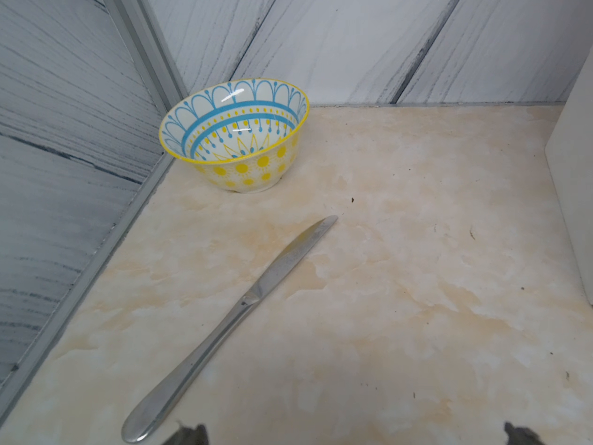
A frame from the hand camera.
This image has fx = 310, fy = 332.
- depth of point column 59, row 22 (millimeters): 343
- farther item, point column 154, row 147 vs point column 557, row 407: point column 154, row 147
- spatial distance point column 557, row 407 to point column 357, row 164 (millimeters): 230
- point column 357, row 164 distance from lens (millimeters): 304
- real distance point column 237, row 403 to point column 285, row 144 (millimeters): 182
